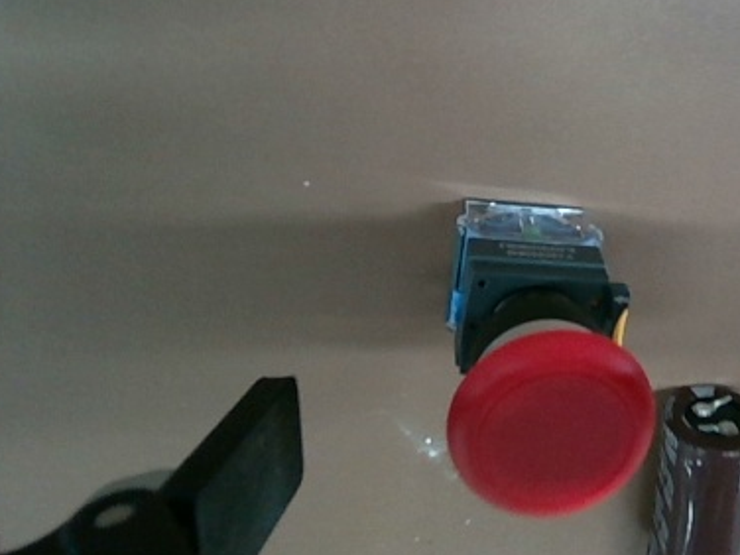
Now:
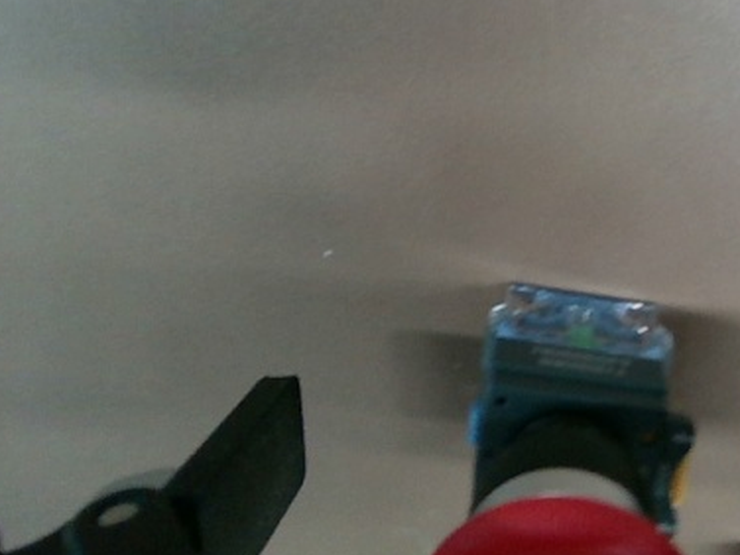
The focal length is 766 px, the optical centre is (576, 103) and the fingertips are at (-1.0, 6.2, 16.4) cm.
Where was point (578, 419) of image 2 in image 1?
[544, 290]
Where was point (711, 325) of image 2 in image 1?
[629, 222]
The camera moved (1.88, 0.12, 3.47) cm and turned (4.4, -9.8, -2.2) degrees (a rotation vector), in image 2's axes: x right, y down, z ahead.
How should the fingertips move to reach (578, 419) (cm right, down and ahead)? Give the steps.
Match in image 1: (544, 290)
Lens distortion: small
Without the rotation = (544, 290) rotated by (-4.4, 9.8, 2.2) degrees = (668, 356)
Parallax in x = 668 - 578 = 90 px
Pixels from centre = 668 - 576 = 92 px
Depth = (focal length * move right - pixels from centre * move ahead) / parallax = (766 * 1.88 - 92 * 3.47) / 90 = (1440.08 - 319.24) / 90 = 1120.84 / 90 = 12.5 cm
Right of the camera = (x - centre x) * depth / focal length = (578 - 576) * 12.5 / 766 = 0.0 cm
Down from the camera = (y - centre y) * depth / focal length = (419 - 103) * 12.5 / 766 = 5.2 cm
Offset = (right, down, depth) - fingertips = (0.0, 5.2, 12.5) - (-1.0, 6.2, 16.4) = (1.0, -1.0, -3.9) cm
Would closing now pinch that exact spot? maybe
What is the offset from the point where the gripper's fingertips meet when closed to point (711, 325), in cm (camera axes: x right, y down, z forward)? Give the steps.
Match in image 1: (629, 222)
Lens distortion: small
Without the rotation = (629, 222) rotated by (-4.4, 9.8, 2.2) degrees = (759, 292)
Parallax in x = 759 - 711 = 48 px
Pixels from centre = 759 - 576 = 183 px
Depth = (focal length * move right - pixels from centre * move ahead) / parallax = (766 * 1.88 - 183 * 3.47) / 48 = (1440.08 - 635.01) / 48 = 805.07 / 48 = 16.8 cm
Right of the camera = (x - centre x) * depth / focal length = (711 - 576) * 16.8 / 766 = 3.0 cm
Down from the camera = (y - centre y) * depth / focal length = (325 - 103) * 16.8 / 766 = 4.9 cm
Offset = (right, down, depth) - fingertips = (3.0, 4.9, 16.8) - (-1.0, 6.2, 16.4) = (4.0, -1.3, 0.4) cm
Would closing now pinch that exact spot? maybe
